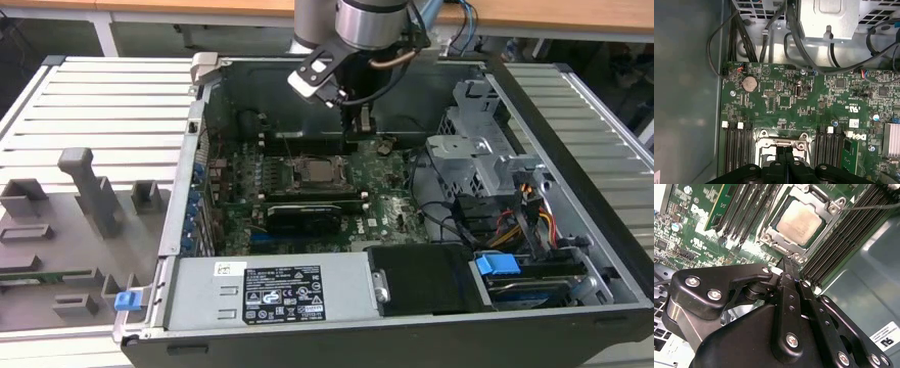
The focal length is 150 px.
How far is the thin metal rod at 869,206 from where the picture was taken? Answer: 18 cm
Roughly how far is the thin metal rod at 869,206 from the silvery cpu cover at 773,237 in the actual scene? Answer: 12 cm
Now determine: the surface at 801,331 or the silvery cpu cover at 773,237, which is farther from the camera? Answer: The silvery cpu cover at 773,237
